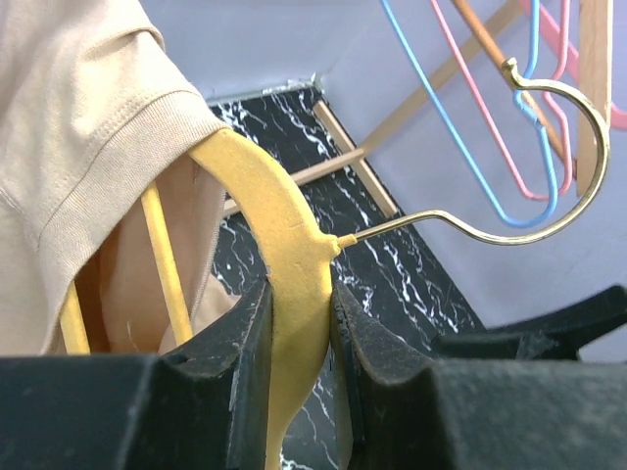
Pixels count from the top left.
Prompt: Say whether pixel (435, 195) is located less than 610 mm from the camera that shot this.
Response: no

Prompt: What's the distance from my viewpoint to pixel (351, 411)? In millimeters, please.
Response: roughly 75 mm

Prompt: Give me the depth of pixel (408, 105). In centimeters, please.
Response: roughly 64.3 cm

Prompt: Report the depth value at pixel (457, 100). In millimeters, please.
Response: roughly 680 mm

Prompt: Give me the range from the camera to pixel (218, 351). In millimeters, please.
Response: roughly 78 mm

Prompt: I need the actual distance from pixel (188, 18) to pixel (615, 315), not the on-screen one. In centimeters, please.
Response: roughly 54.4 cm

